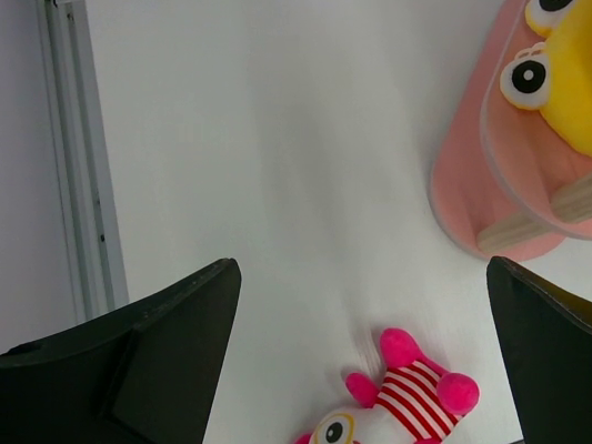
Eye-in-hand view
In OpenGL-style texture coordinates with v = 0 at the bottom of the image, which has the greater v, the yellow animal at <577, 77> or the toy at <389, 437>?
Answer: the yellow animal
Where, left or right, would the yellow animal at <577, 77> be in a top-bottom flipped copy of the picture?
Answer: right
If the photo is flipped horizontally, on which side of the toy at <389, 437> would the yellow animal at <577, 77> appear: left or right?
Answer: left
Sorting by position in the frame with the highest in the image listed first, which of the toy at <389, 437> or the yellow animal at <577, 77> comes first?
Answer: the yellow animal
